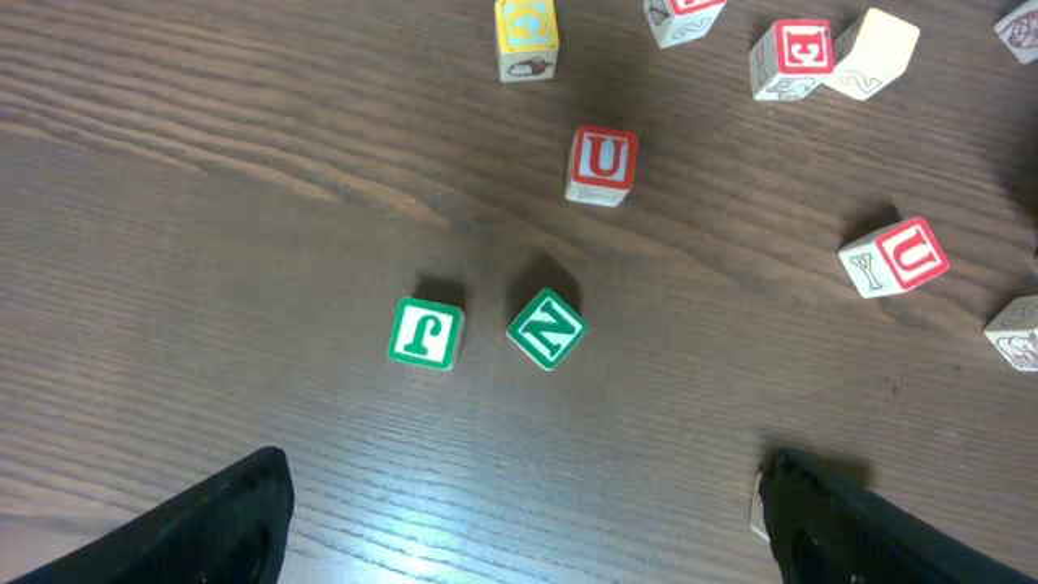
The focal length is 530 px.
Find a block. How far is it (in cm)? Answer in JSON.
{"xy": [896, 258], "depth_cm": 26.1}
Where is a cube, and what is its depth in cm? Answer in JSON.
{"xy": [545, 330], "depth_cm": 25.0}
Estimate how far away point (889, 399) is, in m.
0.28
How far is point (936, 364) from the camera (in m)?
0.29
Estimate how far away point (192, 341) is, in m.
0.27
